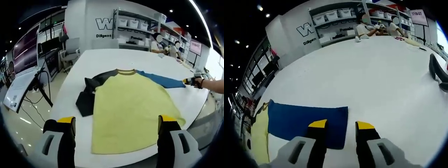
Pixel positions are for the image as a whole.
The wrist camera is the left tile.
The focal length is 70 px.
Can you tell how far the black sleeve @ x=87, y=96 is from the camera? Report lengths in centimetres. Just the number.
25.7
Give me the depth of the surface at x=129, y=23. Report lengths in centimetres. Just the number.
163.6
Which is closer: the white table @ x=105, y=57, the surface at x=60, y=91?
surface at x=60, y=91
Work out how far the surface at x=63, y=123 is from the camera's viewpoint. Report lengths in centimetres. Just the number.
6.8
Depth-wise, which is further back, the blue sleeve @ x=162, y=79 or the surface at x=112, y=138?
blue sleeve @ x=162, y=79
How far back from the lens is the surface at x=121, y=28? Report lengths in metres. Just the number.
2.112
